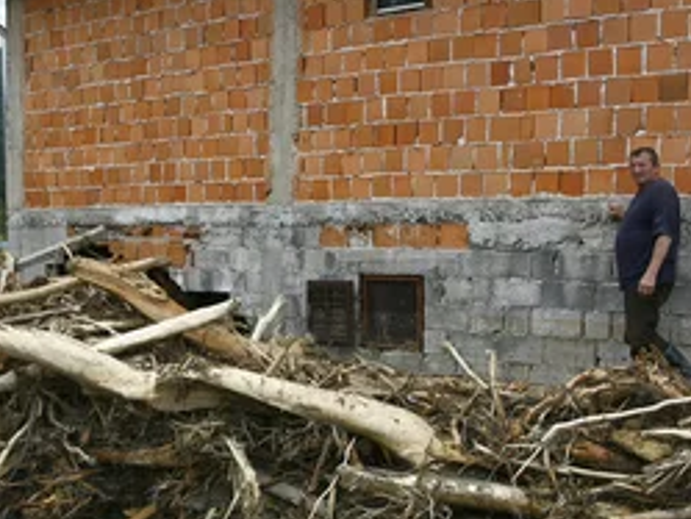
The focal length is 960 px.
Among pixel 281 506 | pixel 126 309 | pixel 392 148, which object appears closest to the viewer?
pixel 281 506

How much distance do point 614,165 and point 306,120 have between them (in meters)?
2.58

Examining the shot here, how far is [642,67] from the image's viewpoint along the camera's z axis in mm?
6808

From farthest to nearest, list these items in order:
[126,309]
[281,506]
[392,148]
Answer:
[392,148]
[126,309]
[281,506]

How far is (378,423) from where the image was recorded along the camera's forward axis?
528cm

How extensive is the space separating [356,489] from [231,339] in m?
1.34

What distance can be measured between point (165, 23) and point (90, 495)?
16.7ft

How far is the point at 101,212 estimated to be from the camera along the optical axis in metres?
9.40

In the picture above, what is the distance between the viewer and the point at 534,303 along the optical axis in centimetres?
725

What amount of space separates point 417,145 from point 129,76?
3.18 metres

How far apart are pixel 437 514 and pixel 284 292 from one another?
3.59 metres

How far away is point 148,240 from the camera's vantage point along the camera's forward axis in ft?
29.8

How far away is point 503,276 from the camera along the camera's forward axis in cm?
735

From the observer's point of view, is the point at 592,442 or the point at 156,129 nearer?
the point at 592,442

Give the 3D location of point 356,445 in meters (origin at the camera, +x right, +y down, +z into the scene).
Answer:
(0.06, 1.05, 5.37)

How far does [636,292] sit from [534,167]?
1242 millimetres

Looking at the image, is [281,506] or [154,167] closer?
[281,506]

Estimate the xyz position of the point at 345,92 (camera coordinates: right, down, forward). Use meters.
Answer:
(-0.02, -1.36, 8.02)

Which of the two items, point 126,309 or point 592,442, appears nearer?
point 592,442

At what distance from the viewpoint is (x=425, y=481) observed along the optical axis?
5.07 meters

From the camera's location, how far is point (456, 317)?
7567 millimetres

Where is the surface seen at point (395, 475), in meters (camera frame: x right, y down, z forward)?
(0.26, 1.17, 5.14)

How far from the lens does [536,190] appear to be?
7223mm
